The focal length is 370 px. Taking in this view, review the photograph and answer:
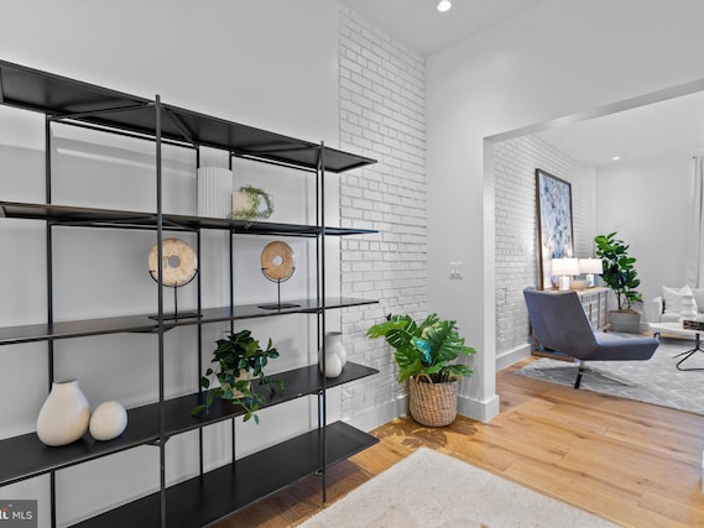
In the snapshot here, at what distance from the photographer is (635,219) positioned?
6.37m

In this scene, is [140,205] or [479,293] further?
[479,293]

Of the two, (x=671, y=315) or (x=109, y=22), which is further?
(x=671, y=315)

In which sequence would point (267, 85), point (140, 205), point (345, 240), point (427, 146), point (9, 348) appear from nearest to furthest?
point (9, 348)
point (140, 205)
point (267, 85)
point (345, 240)
point (427, 146)

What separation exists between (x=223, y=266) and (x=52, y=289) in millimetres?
712

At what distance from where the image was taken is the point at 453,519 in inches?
68.4

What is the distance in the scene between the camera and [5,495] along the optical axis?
1.38 metres

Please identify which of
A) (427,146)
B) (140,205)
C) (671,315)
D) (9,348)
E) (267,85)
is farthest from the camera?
(671,315)

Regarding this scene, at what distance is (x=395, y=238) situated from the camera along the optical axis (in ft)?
9.58

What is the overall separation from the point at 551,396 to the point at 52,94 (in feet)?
13.1

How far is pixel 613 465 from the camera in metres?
2.22

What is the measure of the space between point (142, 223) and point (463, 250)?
2257 mm

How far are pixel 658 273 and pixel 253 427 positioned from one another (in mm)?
7006

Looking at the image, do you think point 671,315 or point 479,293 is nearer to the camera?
point 479,293

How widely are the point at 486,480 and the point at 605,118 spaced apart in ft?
14.4

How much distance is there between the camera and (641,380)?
3.75 metres

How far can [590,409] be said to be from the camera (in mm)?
3064

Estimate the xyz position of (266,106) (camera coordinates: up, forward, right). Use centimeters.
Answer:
(92, 214, -50)

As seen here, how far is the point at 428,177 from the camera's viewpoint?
3.17 meters

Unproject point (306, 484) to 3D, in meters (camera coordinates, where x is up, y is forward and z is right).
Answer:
(-1.24, 2.06, -0.26)

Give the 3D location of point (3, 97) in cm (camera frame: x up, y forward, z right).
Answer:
(61, 132, -127)

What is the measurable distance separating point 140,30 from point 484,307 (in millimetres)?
2699

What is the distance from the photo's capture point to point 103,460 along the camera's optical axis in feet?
5.15
